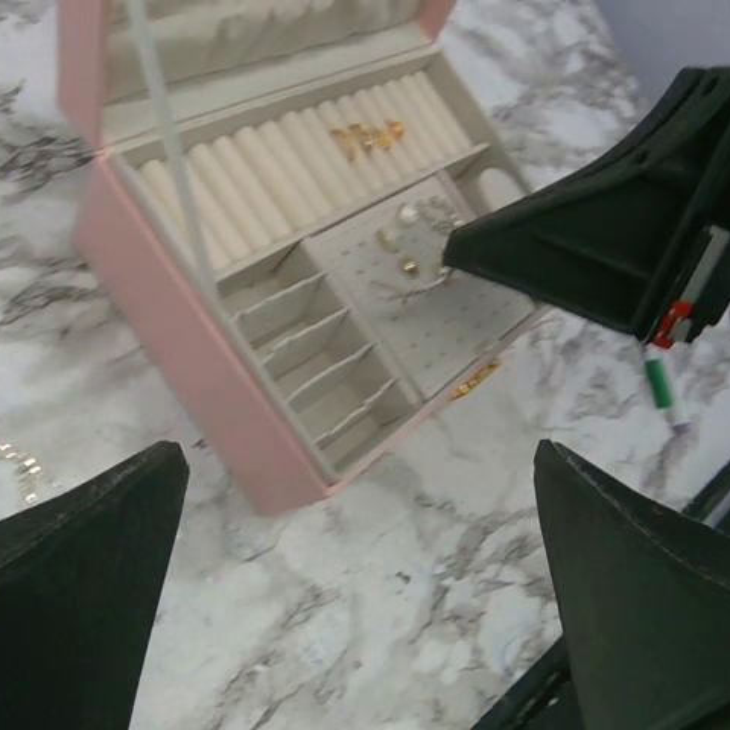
> Along the gripper's pointing axis, does a displacement of 0.9 inches bring the fingertips beyond the plane level with the marble near (358, 612)?
nope
> Would a straight-line move of 20 inches from the gripper's fingertips be too short to reach the pink rectangular jewellery box near (341, 148)?
nope
> If someone slid the marble near (358, 612) over to the pink rectangular jewellery box near (341, 148), would it travel up or down in the frame?
up
